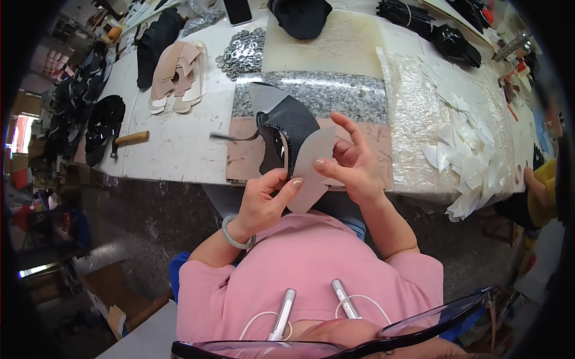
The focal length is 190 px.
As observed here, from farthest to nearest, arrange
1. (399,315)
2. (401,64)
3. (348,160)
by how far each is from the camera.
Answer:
(401,64), (348,160), (399,315)

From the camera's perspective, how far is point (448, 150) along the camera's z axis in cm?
37.5

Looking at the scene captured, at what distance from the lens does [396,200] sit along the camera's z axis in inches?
42.83

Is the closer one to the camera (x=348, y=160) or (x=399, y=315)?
(x=399, y=315)

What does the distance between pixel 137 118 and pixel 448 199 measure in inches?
41.39

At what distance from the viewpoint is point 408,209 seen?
1.076 meters

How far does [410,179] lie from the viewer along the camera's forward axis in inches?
15.47

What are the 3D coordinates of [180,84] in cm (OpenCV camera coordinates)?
(-32.4, -28.7, 43.6)

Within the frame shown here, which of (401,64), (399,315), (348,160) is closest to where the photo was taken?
(399,315)

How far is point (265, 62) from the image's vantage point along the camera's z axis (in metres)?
0.408

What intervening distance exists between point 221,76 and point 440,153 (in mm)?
647

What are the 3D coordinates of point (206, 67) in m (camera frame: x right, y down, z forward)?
(-0.247, -0.337, 0.446)

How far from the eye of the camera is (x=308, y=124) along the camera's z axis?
248 mm

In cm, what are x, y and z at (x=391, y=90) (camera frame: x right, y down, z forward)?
(26.1, -22.4, 37.6)

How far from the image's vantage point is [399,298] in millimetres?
169

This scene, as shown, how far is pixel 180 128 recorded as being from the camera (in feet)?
1.480

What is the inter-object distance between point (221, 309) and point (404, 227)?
33.5 cm

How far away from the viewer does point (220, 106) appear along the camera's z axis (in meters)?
0.443

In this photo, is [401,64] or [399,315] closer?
[399,315]

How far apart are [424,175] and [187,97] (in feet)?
2.248

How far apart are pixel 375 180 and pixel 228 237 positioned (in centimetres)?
24.3

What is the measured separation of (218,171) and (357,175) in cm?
33.7

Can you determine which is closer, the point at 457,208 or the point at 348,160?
the point at 348,160
